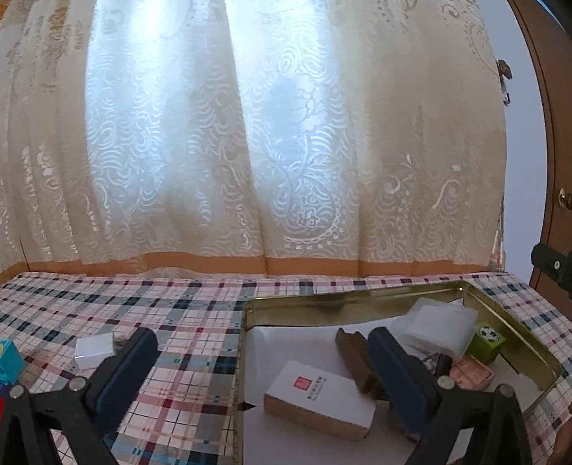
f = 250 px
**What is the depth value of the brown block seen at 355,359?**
Around 17.7 cm

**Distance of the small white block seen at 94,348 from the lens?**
Around 18.2 cm

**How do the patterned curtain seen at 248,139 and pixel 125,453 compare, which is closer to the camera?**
Pixel 125,453

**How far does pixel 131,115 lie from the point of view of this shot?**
Around 32.5 cm

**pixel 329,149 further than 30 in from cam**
No

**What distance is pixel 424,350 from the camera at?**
Around 20.2 cm

